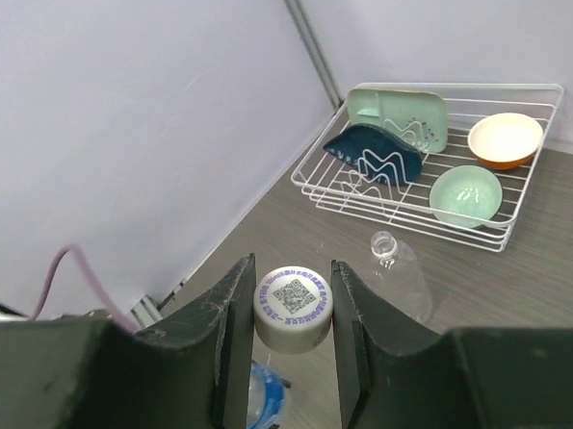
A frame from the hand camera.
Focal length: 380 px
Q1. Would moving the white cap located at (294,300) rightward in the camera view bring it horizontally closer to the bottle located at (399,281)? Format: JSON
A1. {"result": "yes"}

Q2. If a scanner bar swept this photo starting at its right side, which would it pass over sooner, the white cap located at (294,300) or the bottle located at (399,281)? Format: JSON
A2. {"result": "the bottle"}

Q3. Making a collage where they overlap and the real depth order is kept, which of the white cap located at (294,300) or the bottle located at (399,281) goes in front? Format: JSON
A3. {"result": "the white cap"}

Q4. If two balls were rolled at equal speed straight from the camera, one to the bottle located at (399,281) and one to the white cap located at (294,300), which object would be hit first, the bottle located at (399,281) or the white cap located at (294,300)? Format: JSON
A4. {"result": "the white cap"}

